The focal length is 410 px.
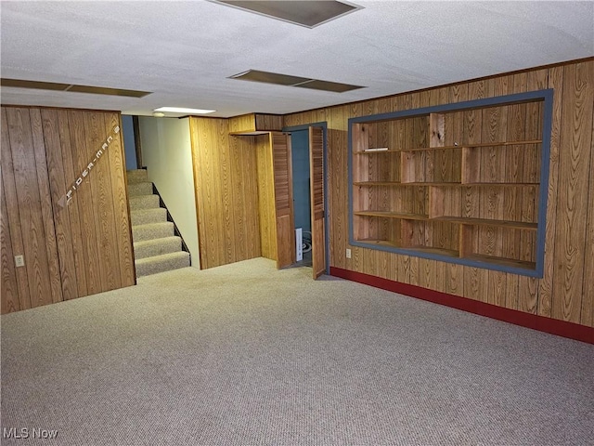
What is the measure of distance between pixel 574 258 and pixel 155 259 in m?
4.82

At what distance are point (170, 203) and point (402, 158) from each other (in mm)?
3644

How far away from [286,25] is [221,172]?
3991 millimetres

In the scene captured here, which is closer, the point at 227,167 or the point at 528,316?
the point at 528,316

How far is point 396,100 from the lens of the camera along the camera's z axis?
13.9 feet

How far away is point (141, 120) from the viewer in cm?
685

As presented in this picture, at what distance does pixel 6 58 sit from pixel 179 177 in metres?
3.57

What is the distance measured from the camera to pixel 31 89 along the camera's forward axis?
130 inches

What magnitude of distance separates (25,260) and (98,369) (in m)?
2.02

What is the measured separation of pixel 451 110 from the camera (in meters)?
3.79

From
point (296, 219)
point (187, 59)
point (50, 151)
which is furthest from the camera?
point (296, 219)

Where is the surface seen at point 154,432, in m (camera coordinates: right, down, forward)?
(-0.80, 1.18, 2.29)

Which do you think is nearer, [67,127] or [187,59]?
[187,59]

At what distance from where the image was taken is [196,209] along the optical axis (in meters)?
5.63

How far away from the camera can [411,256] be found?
14.3ft

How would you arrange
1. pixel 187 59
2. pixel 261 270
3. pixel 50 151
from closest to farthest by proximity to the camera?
pixel 187 59 → pixel 50 151 → pixel 261 270

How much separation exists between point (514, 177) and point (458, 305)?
1.31 m

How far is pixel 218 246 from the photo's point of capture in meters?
5.89

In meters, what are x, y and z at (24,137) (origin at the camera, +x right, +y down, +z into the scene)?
(-2.80, -0.87, 4.19)

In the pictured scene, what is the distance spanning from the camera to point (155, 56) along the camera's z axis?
8.00 ft

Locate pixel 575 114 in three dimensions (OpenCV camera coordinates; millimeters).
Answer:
(2086, -809, 3045)

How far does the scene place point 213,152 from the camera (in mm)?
5723
